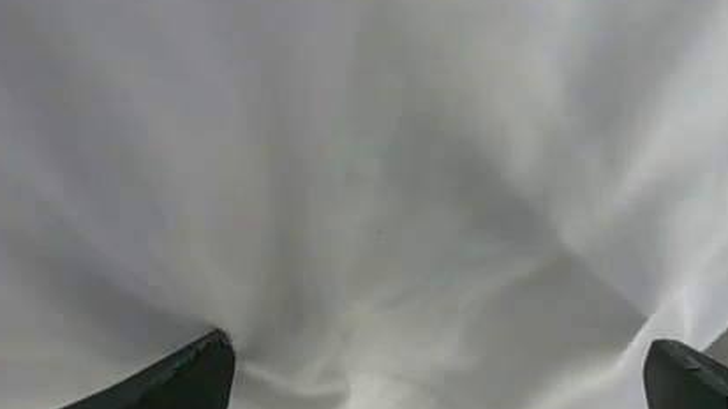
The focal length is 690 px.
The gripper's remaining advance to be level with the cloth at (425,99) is 2.3 centimetres.
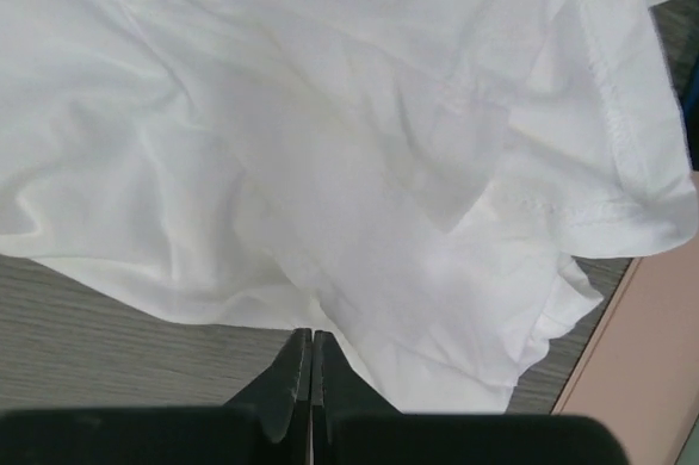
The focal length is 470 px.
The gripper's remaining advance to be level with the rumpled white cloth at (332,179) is 4.2 centimetres.
